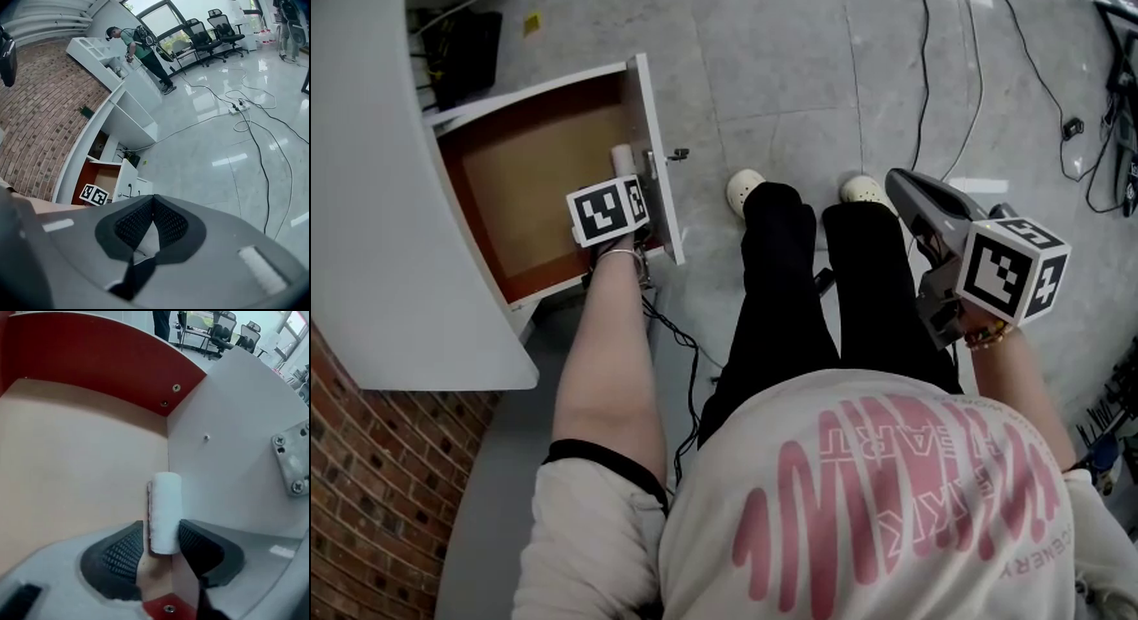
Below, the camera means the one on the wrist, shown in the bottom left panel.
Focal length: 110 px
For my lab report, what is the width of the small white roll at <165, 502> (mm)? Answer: Roughly 35 mm.
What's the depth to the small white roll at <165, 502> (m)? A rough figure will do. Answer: Roughly 0.10 m.
